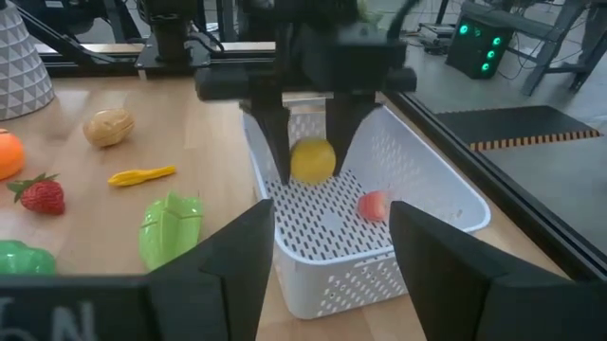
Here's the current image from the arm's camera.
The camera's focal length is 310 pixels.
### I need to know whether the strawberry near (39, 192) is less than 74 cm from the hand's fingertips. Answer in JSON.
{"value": true}

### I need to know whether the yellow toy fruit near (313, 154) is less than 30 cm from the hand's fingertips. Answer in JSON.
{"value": true}

